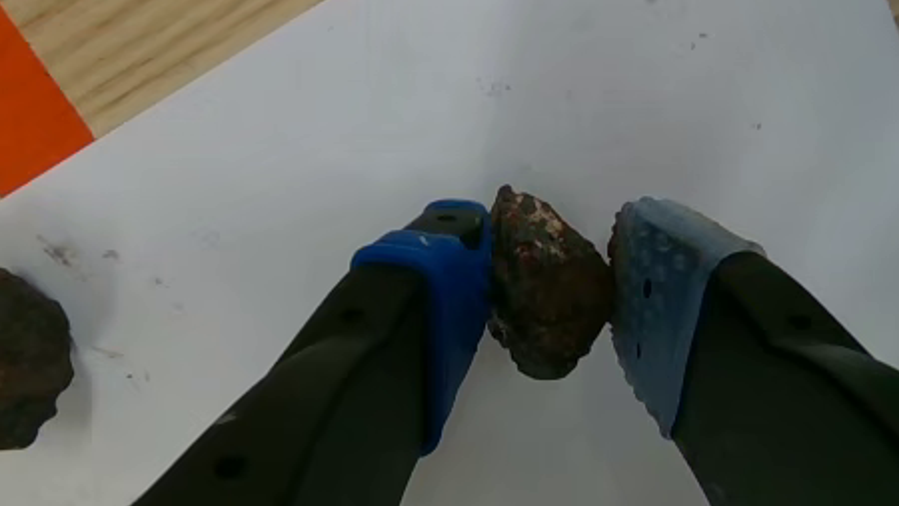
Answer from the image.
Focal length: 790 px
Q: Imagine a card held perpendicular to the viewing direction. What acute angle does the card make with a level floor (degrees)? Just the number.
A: 20
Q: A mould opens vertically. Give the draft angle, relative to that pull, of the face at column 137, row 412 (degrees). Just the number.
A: 89
